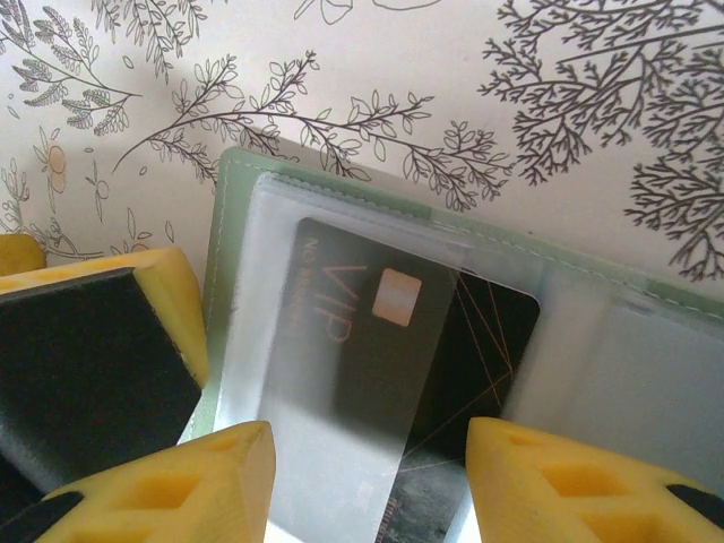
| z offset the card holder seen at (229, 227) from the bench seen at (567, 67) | 4.5 centimeters |
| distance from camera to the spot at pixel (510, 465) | 7.0 centimeters |
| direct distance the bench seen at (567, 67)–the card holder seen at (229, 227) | 9.3 centimeters |
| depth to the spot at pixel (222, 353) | 13.3 centimeters |
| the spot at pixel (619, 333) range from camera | 8.2 centimeters |
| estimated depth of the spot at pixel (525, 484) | 6.4 centimeters |
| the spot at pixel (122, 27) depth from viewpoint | 13.7 centimeters |
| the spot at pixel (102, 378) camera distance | 8.6 centimeters |
